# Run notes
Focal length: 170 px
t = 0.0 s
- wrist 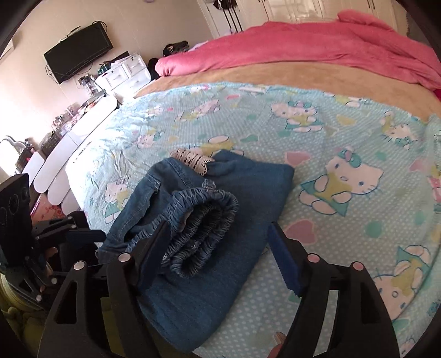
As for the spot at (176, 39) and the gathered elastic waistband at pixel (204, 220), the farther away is the spot at (176, 39).
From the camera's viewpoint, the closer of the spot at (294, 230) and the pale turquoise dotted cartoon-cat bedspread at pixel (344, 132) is the spot at (294, 230).
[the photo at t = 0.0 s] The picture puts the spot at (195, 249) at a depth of 13.9 cm.
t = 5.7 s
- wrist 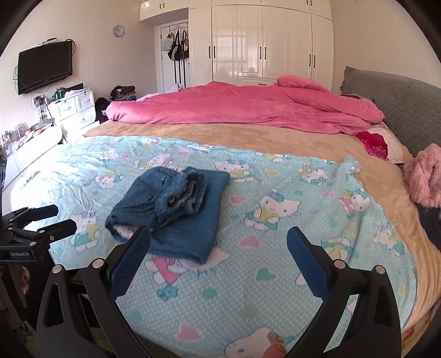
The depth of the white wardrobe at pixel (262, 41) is 186.8 cm.
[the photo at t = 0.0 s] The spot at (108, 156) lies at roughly 44.4 cm from the camera.
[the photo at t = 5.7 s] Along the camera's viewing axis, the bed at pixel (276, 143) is 59.1 cm out.
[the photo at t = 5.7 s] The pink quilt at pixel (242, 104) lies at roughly 78.5 cm from the camera.
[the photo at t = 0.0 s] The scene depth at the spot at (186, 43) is 184.4 cm.
